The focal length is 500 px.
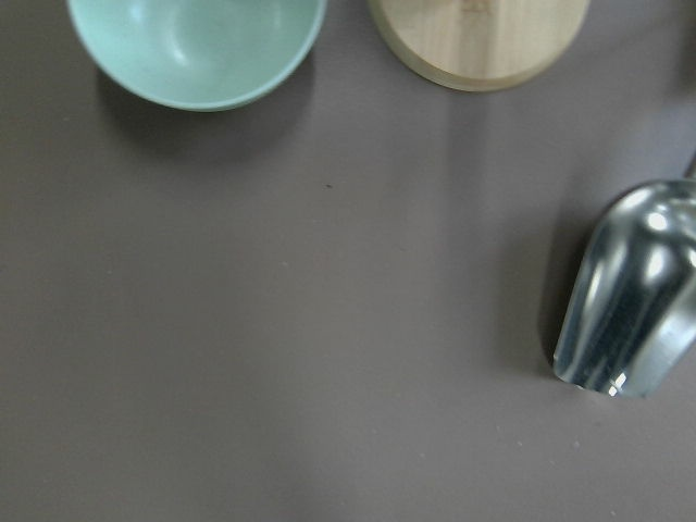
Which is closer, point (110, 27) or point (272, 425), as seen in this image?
point (110, 27)

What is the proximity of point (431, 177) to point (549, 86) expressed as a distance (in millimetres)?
103

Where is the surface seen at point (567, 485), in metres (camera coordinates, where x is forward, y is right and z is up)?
(0.345, 0.150, -0.156)

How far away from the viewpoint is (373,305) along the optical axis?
33.3 centimetres

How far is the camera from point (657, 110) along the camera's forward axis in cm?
34.6

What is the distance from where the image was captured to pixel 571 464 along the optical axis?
13.59 inches

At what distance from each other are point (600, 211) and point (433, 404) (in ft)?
0.570

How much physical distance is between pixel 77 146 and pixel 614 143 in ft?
1.162

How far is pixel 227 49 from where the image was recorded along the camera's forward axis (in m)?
0.317

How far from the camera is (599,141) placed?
0.343 meters

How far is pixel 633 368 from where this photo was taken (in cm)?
32.3

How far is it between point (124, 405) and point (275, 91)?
224mm

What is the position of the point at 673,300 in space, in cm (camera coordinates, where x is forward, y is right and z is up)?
(31.9, 20.6, -2.6)

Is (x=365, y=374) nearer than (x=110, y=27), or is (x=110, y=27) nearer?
(x=110, y=27)

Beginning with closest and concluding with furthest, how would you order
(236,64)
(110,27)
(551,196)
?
(110,27) → (236,64) → (551,196)

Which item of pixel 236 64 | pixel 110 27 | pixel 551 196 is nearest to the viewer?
pixel 110 27

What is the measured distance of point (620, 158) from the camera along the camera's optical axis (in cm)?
34.4

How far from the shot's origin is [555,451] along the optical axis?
0.344 metres

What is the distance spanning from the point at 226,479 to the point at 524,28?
1.157ft

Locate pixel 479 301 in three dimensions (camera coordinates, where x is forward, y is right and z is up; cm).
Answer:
(33.8, 8.7, -2.8)

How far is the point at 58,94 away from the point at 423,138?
235 mm

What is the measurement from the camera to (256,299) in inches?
12.88

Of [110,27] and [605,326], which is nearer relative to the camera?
[110,27]
